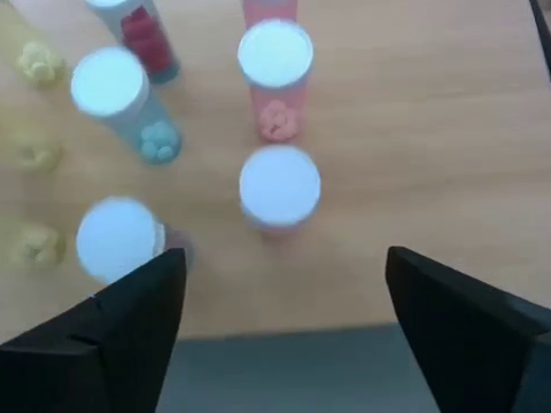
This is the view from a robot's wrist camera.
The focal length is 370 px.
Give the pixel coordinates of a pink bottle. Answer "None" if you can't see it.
(280, 188)

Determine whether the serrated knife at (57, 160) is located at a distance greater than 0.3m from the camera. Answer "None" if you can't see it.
None

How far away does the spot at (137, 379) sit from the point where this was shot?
roughly 0.073m

